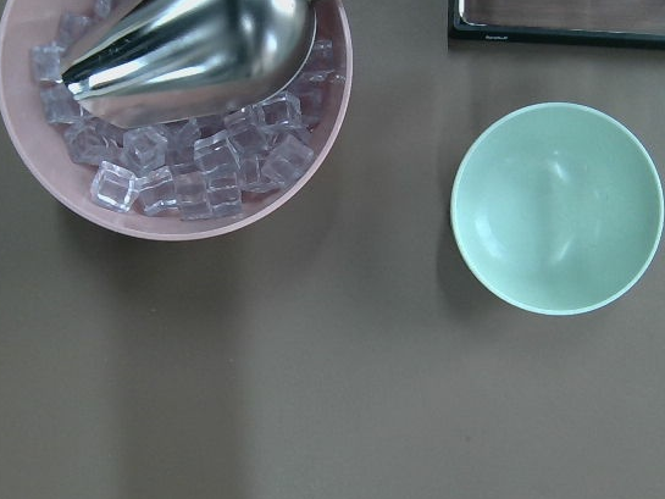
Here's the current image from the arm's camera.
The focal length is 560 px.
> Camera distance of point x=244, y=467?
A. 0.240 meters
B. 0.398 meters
B. 0.398 meters
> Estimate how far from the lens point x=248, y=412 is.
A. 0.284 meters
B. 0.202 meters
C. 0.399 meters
C. 0.399 meters
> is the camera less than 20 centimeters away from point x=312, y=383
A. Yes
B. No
B. No
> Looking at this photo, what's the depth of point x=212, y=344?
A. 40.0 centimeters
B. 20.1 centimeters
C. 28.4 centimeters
A. 40.0 centimeters
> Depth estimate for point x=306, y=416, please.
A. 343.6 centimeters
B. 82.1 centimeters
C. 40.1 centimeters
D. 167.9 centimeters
C. 40.1 centimeters
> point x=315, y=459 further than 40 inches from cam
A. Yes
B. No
B. No
